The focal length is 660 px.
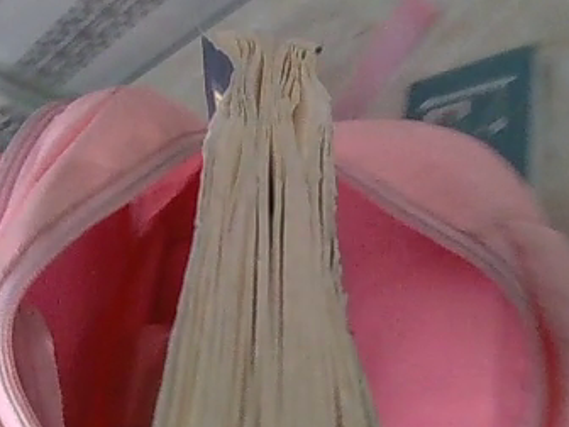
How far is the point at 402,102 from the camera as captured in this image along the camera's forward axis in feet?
1.527

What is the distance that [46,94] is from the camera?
3.030ft

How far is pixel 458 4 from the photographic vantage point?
0.456m

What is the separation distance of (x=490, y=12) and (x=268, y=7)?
0.271m

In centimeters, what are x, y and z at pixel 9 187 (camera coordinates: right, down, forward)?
(-11.2, -1.1, 26.7)

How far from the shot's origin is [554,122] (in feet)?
1.215

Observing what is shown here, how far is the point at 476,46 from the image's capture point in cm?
43.1

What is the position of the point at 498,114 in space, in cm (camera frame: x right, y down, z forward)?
(12.9, -6.0, 40.1)

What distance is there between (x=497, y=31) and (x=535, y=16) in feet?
0.086

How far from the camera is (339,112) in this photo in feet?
1.684

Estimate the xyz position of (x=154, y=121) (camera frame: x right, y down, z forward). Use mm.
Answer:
(-53, -38, 273)

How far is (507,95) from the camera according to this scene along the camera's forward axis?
1.316 ft

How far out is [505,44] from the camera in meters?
0.413

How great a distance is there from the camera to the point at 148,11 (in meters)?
0.774
